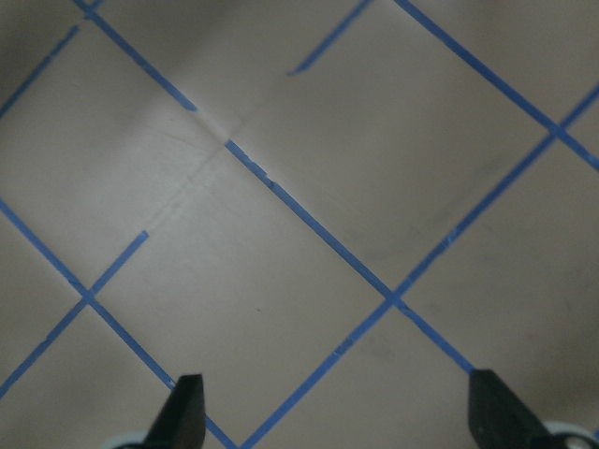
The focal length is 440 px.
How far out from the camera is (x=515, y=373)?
1.440 feet

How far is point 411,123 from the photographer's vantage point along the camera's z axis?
461mm

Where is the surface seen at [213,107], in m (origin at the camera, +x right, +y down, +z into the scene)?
(-0.099, -0.133, 0.491)

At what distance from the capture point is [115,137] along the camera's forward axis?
506mm

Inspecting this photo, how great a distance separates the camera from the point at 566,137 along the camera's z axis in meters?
0.441

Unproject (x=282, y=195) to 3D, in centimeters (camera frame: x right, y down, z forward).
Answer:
(-2.1, -3.2, 47.7)

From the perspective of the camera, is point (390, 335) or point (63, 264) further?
point (63, 264)

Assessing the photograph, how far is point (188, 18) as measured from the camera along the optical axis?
49.9 centimetres

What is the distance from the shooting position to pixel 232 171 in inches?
19.11

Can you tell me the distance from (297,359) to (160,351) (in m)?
0.155

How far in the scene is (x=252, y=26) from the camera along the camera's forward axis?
19.23 inches

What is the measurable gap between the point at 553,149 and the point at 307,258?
0.906 feet

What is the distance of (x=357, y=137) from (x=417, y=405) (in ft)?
0.947

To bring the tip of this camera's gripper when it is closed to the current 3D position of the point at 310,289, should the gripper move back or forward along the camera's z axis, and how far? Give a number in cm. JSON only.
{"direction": "forward", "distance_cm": 30.9}

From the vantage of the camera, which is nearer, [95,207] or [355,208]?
[355,208]

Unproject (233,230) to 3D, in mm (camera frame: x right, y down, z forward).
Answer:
(-75, 7, 483)

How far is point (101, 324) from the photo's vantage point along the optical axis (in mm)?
500

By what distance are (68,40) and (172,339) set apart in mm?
375

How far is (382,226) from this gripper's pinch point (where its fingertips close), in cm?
31.5

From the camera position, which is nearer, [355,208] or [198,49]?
[355,208]

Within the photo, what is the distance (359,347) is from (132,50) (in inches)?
16.73

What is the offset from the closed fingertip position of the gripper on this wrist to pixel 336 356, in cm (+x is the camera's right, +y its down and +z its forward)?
(2.5, 8.3, 30.3)

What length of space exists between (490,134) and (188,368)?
1.347 feet

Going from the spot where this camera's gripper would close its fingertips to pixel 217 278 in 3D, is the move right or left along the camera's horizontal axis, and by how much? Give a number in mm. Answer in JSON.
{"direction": "left", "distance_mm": 105}

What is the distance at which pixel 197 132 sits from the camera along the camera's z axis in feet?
1.616
